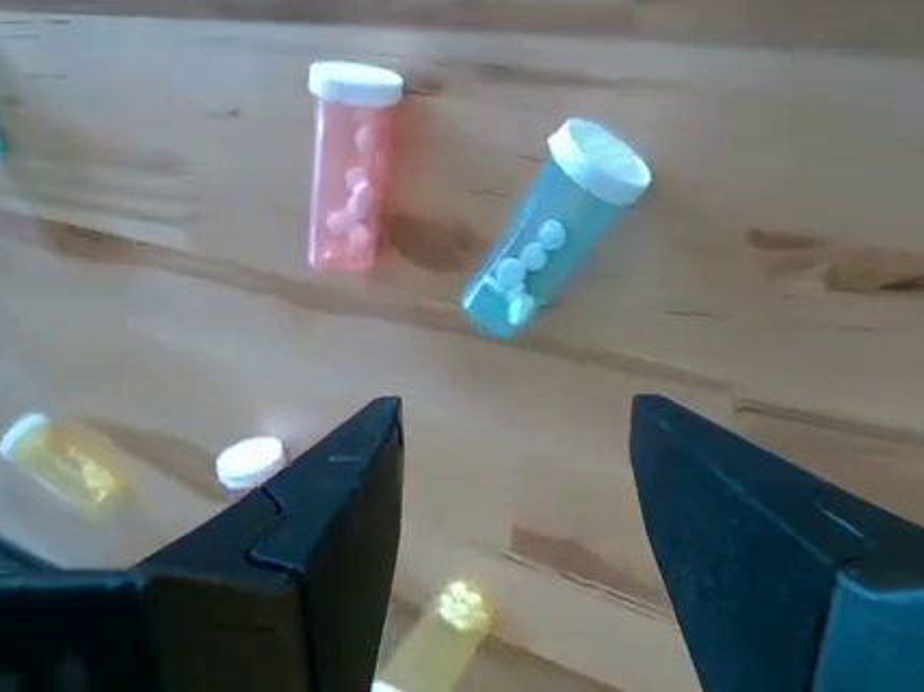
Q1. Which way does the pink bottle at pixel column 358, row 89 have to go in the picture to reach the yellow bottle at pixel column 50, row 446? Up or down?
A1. down

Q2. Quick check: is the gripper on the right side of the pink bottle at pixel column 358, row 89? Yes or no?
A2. yes

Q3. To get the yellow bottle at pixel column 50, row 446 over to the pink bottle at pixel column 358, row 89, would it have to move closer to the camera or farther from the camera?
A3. closer

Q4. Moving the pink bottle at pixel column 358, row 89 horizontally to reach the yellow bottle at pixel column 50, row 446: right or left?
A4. left

